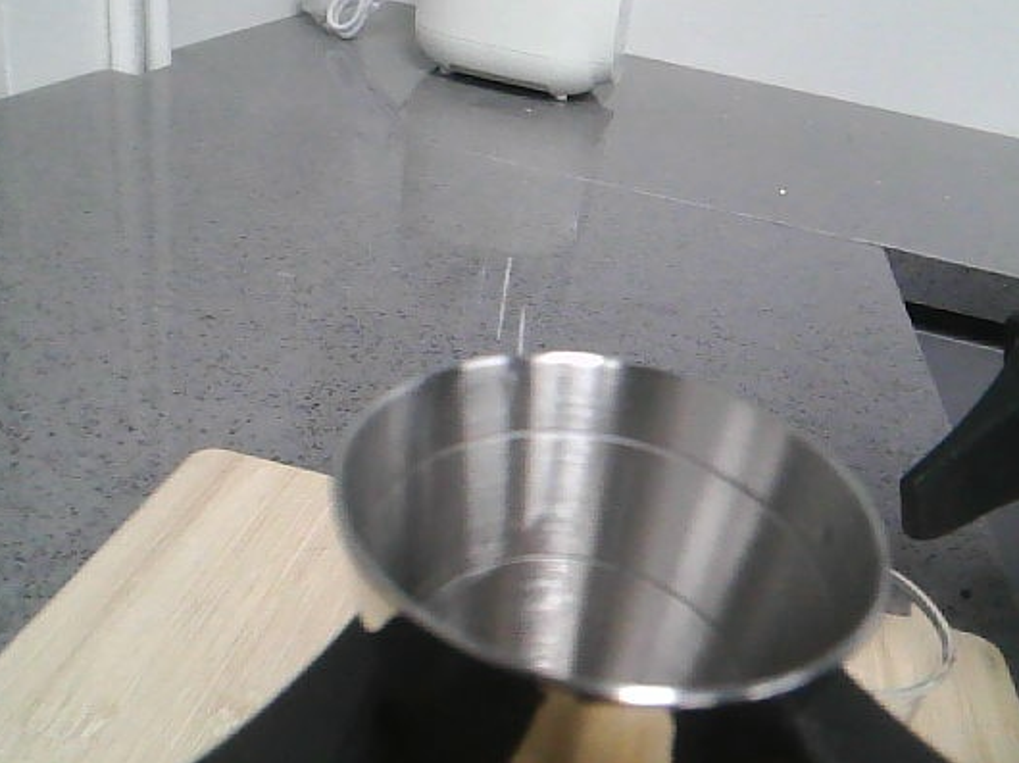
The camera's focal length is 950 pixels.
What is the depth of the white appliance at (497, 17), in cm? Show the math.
Real size ~ 20.2 cm
Endpoints: (416, 17), (627, 17)
Size in pixels = 627 - 416 = 211 px
Depth = focal length * real size / size in pixels = 950 * 20.2 / 211 = 90.9 cm
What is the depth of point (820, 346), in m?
0.542
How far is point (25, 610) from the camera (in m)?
0.275
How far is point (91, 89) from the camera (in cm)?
69.6
